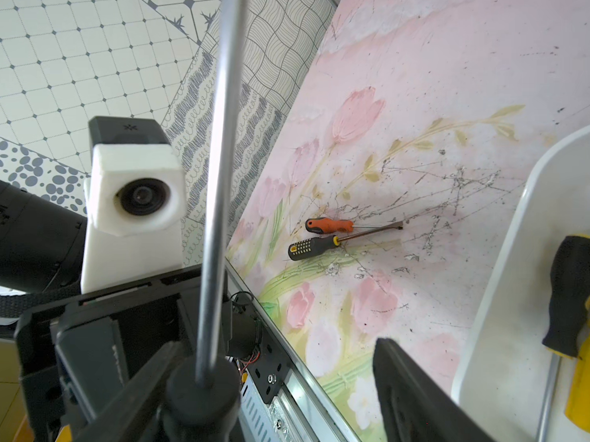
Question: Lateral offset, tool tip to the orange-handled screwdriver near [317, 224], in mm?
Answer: Right by 65 millimeters

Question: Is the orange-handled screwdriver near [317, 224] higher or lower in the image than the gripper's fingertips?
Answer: Higher

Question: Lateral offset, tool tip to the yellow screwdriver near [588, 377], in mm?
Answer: Right by 207 millimeters

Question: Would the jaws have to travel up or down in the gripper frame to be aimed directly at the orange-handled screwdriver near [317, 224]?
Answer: Down

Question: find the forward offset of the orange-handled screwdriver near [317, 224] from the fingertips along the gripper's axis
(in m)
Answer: 0.307 meters

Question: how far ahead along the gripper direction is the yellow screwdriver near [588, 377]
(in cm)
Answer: 4.9 centimeters

